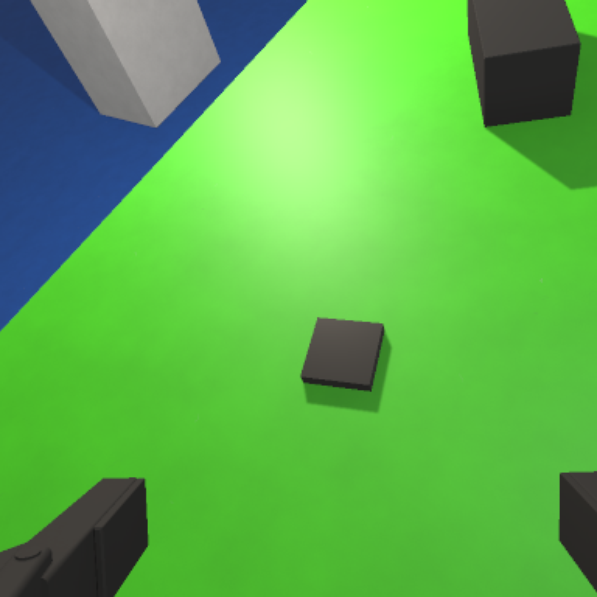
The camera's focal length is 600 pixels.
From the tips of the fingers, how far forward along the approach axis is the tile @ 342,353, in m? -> roughly 0.272 m
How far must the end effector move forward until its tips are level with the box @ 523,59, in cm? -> roughly 36.1 cm
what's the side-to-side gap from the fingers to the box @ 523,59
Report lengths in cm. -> 14.5 cm to the right
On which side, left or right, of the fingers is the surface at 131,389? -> left
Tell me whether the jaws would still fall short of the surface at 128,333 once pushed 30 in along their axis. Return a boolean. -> false
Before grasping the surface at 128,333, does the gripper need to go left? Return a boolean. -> true
